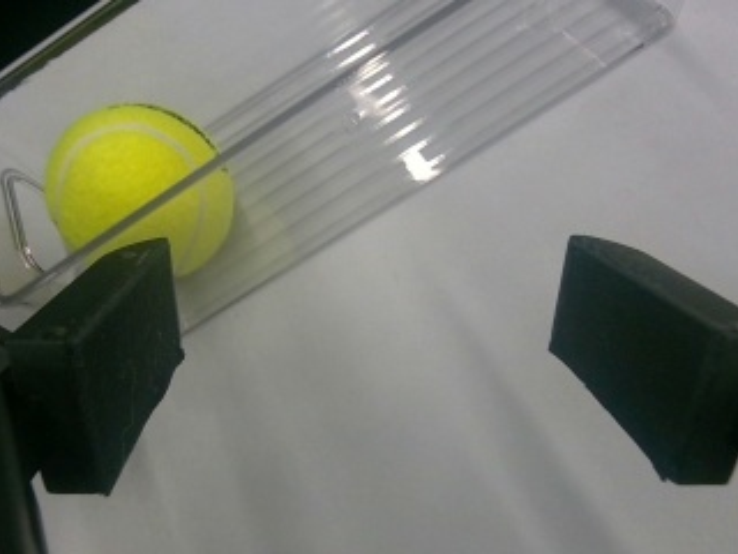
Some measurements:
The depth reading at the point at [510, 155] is 0.201 meters.
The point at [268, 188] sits 0.220 meters from the camera.
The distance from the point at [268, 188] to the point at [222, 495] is 0.126 meters.
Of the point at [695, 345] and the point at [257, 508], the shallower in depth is the point at [695, 345].
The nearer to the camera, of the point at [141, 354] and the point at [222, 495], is the point at [141, 354].
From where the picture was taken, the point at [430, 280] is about 0.189 meters away.
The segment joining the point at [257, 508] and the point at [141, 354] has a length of 0.115 meters.
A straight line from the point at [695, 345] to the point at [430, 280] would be 0.120 meters long.
